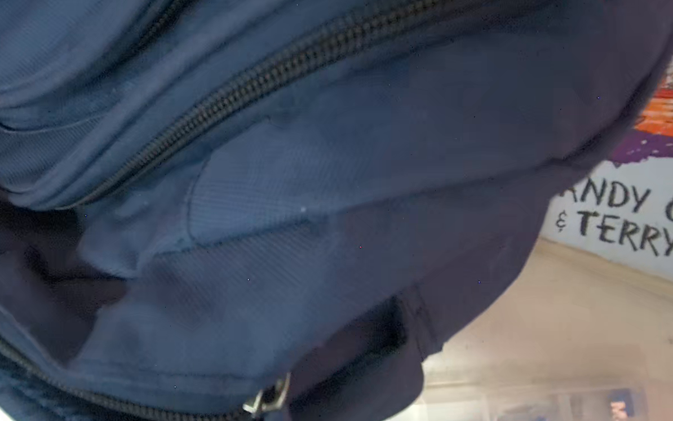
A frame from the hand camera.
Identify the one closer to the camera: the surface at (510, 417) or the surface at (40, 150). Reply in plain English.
Looks like the surface at (40, 150).
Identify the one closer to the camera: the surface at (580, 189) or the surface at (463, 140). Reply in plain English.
Looks like the surface at (463, 140).
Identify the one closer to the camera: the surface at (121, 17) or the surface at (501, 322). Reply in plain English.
Looks like the surface at (121, 17).
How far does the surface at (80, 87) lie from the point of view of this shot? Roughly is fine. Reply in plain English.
4 inches, roughly.
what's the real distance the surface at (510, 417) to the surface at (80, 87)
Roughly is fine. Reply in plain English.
I get 8 inches.
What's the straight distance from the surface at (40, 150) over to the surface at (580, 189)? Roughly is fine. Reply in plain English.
Somewhere around 9 inches.
